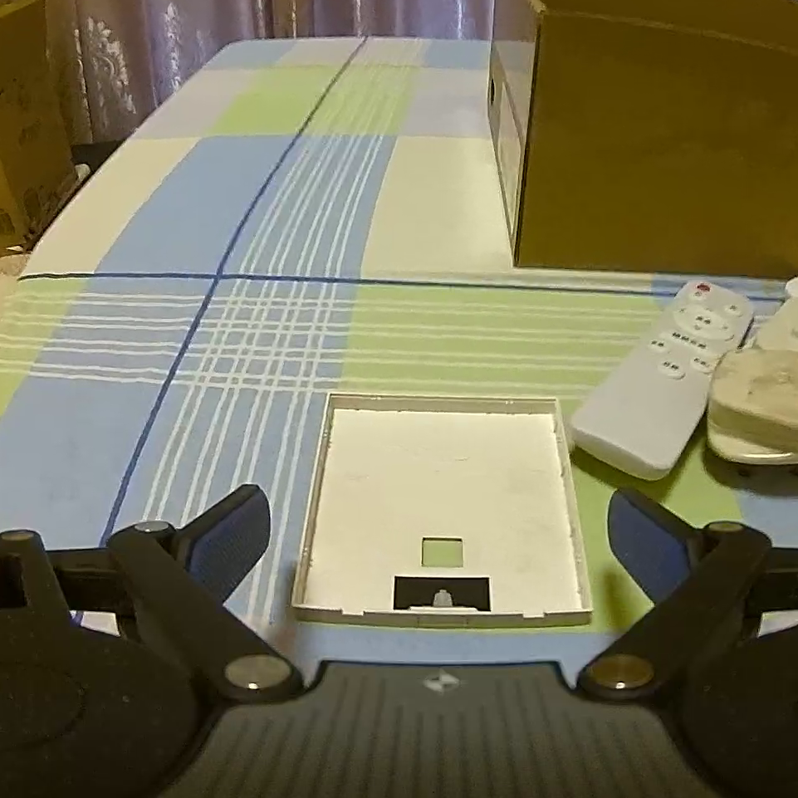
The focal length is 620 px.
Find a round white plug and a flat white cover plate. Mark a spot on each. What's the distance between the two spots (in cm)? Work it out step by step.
Round white plug: at (775, 399), depth ≈ 19.2 cm
Flat white cover plate: at (443, 482), depth ≈ 20.8 cm
Gap across the image ≈ 11.8 cm
Depth gap = 20.8 − 19.2 = 1.6 cm
Total distance = √(gap across the image² + depth gap²) = √(11.8² + 1.6²) = 11.9 cm
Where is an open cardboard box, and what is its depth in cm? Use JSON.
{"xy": [746, 174], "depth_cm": 26.4}
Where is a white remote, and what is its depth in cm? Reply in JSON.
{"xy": [663, 390], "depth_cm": 22.0}
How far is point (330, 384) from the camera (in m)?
0.24
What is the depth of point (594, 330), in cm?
27.6
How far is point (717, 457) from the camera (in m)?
0.22
